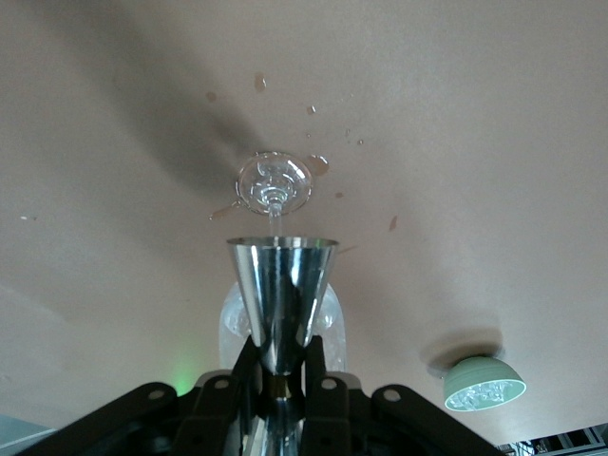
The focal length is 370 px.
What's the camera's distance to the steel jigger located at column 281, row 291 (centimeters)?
12.7 cm
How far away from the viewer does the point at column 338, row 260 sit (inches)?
16.1 in
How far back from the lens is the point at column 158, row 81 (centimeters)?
25.1 cm
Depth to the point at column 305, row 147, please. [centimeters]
30.0 cm
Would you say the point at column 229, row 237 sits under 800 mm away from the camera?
Yes
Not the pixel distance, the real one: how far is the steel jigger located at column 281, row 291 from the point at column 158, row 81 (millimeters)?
199 mm
